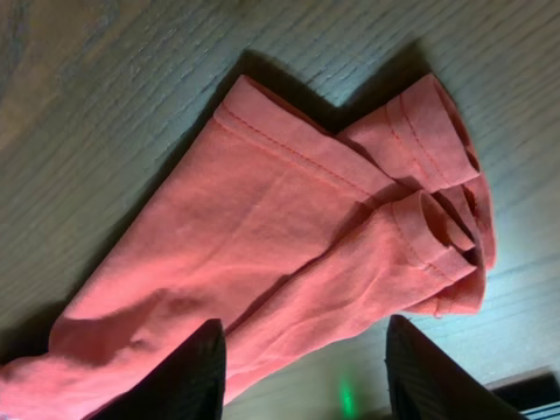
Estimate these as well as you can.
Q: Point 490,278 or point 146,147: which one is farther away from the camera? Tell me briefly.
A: Looks like point 490,278.
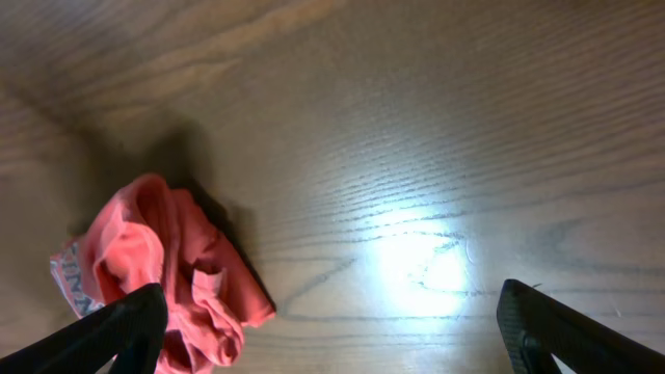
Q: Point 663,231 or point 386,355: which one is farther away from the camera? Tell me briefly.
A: Looks like point 386,355.
